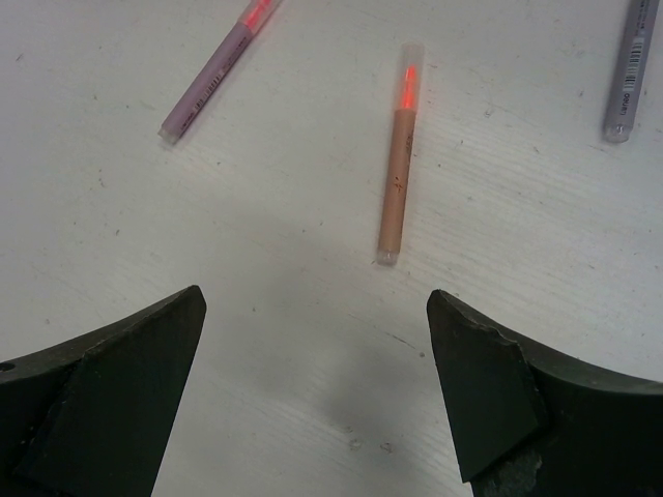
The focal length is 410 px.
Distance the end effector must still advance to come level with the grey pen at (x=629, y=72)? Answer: 11.4 cm
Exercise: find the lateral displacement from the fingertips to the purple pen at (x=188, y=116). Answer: 7.8 cm to the left
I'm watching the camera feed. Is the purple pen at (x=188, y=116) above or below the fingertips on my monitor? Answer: above
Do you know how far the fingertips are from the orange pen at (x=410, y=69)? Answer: 14.3 cm
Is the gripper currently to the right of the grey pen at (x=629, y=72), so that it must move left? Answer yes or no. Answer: no
